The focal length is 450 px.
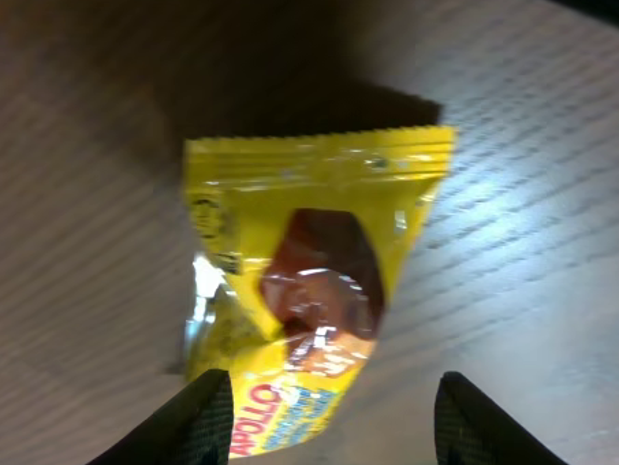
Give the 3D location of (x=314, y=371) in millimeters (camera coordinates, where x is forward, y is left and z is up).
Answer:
(111, -1, -35)

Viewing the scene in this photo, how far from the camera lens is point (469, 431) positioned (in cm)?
7.0

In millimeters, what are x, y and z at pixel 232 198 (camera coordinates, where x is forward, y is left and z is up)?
(84, 14, 6)

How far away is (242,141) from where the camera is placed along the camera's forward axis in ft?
0.266

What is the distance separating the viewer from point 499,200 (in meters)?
0.106

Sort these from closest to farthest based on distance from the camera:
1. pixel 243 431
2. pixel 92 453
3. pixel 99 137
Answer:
pixel 99 137
pixel 243 431
pixel 92 453

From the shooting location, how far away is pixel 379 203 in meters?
0.091

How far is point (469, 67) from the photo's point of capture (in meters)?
0.089

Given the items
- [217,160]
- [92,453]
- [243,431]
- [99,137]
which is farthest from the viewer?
[92,453]

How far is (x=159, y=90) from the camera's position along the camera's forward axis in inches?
3.76

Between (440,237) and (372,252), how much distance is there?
0.093ft

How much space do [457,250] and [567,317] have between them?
1.74 inches

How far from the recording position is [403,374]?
14.5cm

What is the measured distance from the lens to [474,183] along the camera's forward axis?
0.104 m

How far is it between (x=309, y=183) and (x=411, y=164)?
2.2 cm

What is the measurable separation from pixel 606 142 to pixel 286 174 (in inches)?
2.85

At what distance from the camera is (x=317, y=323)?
0.100 m

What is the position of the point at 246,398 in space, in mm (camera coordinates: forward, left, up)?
(114, 16, -43)

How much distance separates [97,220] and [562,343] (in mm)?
139

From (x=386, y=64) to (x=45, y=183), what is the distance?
0.085 m

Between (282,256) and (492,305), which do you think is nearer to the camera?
(282,256)

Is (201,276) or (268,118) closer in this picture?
(268,118)
